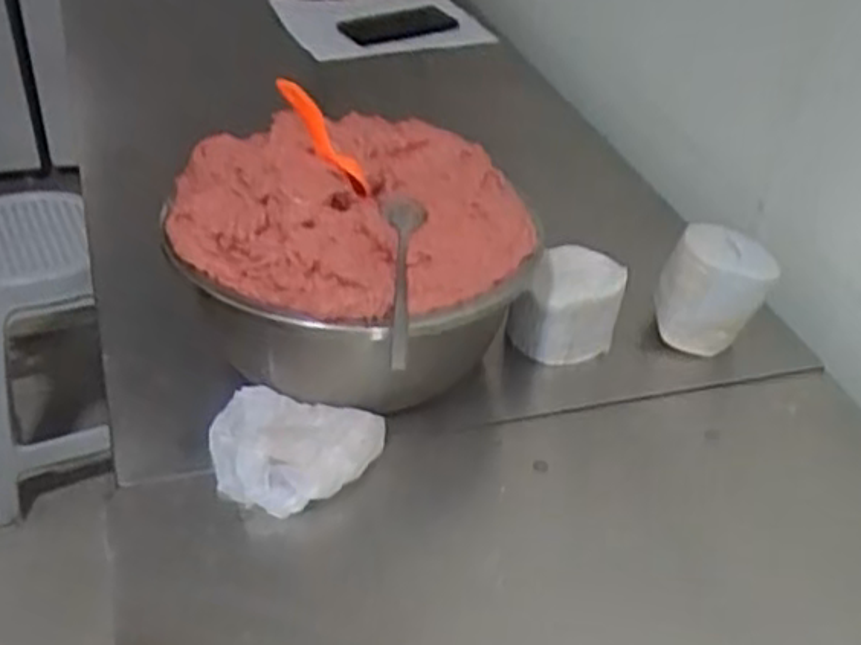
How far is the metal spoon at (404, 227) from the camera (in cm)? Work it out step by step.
Edge pixels: (395, 194), (404, 370)
Physical size parallel to the image plane ≈ 12.4 cm
Size in pixels = sqrt((404 - 395)^2 + (370 - 194)^2) = 176 px
Focal length ≈ 940 px
Depth = focal length * physical size / size in pixels = 940 * 12.4 / 176 = 66.2 cm
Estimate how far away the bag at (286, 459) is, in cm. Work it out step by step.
Edge pixels: (208, 448), (383, 448)
Physical size parallel to the image plane ≈ 12.5 cm
Size in pixels = 383 - 208 = 175 px
Depth = focal length * physical size / size in pixels = 940 * 12.5 / 175 = 67.1 cm
